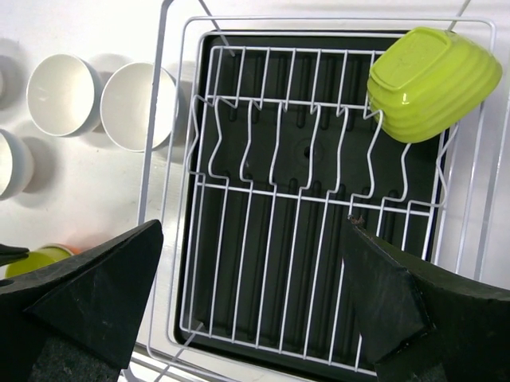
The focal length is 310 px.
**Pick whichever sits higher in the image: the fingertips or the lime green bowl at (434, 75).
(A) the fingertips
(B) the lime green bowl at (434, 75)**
(B) the lime green bowl at (434, 75)

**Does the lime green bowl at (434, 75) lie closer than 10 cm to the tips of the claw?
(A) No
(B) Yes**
(A) No

